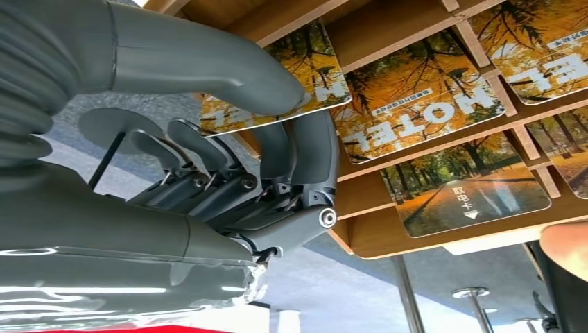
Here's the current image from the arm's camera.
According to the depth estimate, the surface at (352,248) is 15.9cm from the camera.
